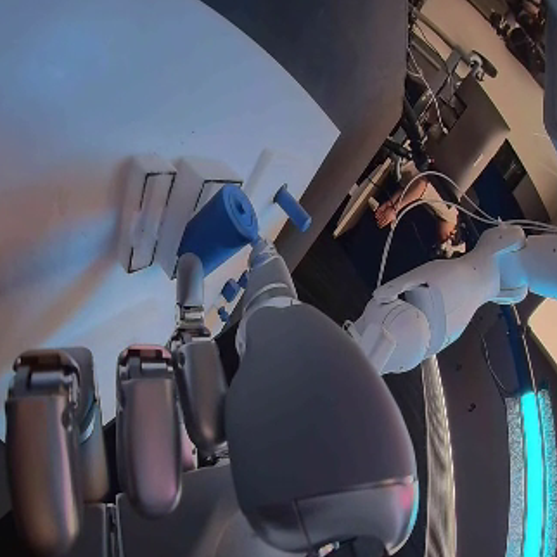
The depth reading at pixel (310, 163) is 286 mm.
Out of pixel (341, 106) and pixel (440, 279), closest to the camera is pixel (341, 106).
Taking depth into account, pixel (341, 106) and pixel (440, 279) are 238 mm apart.
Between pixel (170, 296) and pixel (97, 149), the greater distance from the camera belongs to pixel (170, 296).
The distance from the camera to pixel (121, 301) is 144 mm.
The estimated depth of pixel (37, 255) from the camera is 68 mm.
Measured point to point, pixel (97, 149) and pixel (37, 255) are 48 mm apart.
